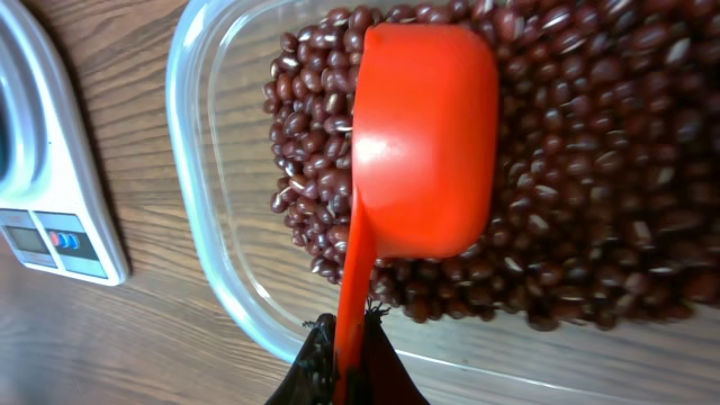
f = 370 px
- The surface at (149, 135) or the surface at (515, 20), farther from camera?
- The surface at (149, 135).
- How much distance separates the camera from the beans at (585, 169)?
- 9.3 cm.
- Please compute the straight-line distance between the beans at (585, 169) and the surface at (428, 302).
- 5.8 cm.
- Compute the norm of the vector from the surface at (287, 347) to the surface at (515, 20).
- 11.4 cm.
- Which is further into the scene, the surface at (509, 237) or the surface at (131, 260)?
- The surface at (131, 260).
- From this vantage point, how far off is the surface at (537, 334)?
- 15.2 cm.
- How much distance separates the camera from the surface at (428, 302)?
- 11.5 cm.
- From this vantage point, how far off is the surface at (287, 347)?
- 11.3 cm.
